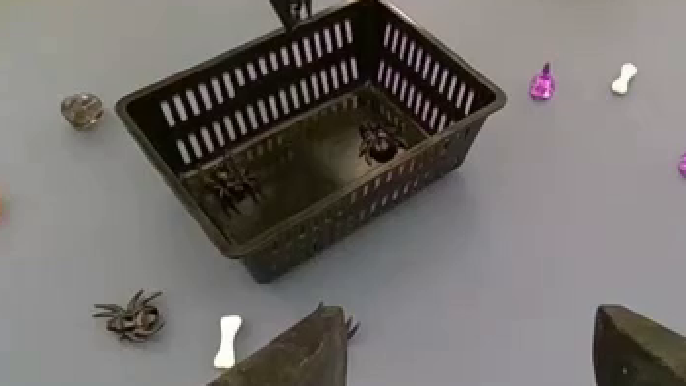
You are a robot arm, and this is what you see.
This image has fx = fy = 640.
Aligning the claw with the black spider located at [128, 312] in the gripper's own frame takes 140 mm to the left and 82 mm down.
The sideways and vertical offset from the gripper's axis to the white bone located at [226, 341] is 93 mm to the left and 90 mm down.
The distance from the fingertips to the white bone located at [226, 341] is 200 mm.
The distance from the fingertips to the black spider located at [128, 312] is 231 mm.
